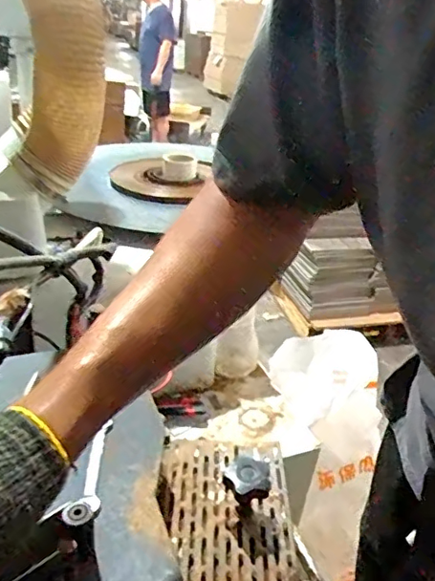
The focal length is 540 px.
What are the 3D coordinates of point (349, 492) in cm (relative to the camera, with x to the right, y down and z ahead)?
(32.4, 49.1, 132.4)

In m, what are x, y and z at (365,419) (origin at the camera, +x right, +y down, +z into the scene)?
(0.357, 0.307, 1.290)

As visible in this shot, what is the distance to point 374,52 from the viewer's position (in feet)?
0.99

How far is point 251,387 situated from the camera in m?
1.18

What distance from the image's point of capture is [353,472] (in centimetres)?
130.6

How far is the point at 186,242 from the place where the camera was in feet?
1.40

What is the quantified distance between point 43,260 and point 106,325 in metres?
0.28

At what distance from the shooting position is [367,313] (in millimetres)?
2431

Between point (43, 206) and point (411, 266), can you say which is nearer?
point (411, 266)

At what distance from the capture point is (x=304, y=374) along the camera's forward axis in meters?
1.36

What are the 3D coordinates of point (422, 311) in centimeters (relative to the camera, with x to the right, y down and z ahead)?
(13.2, 1.3, 34.0)

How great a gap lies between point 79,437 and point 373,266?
2234 millimetres

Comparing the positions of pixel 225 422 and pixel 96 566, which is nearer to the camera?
pixel 96 566

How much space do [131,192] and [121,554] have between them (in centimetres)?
98.3

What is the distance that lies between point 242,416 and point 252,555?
22.69 inches

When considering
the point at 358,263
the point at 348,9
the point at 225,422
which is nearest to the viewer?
the point at 348,9

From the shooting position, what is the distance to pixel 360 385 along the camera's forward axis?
4.175ft

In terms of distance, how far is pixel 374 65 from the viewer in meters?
0.30

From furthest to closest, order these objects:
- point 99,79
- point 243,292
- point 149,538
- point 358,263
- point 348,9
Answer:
point 358,263 > point 99,79 > point 149,538 > point 243,292 > point 348,9

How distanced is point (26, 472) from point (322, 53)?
11.77 inches

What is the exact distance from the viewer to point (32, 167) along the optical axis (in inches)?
33.94

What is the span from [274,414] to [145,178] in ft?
2.24

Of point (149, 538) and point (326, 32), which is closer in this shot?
point (326, 32)
